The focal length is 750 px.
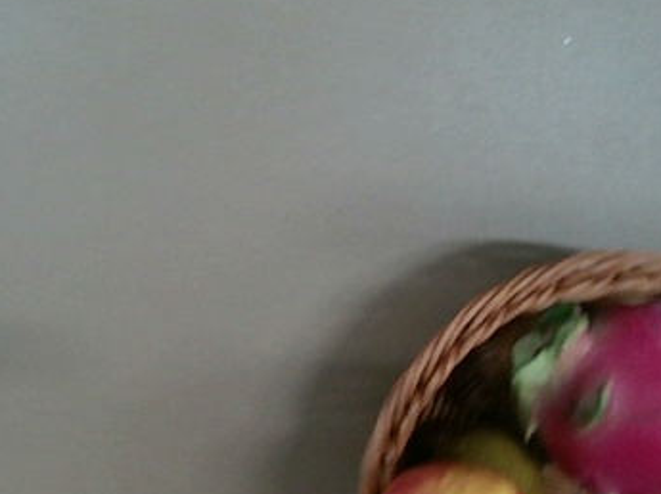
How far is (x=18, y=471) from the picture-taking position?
0.39 meters

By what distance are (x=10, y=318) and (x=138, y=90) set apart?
135 mm

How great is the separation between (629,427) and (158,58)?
0.28 metres

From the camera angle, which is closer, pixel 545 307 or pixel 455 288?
pixel 545 307

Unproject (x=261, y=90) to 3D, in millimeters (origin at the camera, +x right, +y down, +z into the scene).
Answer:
(-35, -78, 382)

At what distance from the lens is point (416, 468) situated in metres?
0.34

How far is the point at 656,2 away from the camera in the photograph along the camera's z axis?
0.41 metres

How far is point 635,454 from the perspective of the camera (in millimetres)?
331

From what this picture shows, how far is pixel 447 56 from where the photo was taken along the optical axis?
1.300 ft

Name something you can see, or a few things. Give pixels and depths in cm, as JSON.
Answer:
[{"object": "basket", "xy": [428, 378], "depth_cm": 35.0}]

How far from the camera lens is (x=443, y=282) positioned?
0.42m

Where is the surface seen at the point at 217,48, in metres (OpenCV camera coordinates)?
(-0.056, -0.097, 0.374)

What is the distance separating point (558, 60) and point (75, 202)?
0.26 m

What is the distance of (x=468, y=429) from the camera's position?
1.279 ft

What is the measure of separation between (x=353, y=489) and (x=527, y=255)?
16.8 cm

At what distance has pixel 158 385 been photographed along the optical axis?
0.40 m

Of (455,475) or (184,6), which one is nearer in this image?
(455,475)
